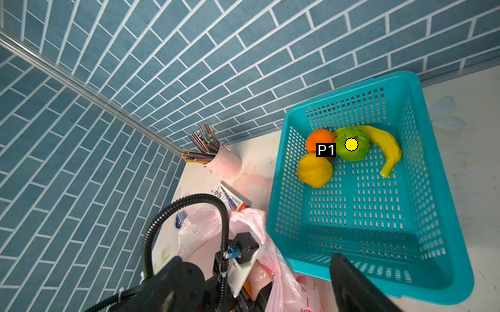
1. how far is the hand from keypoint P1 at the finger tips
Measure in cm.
Approx. 35.6 cm
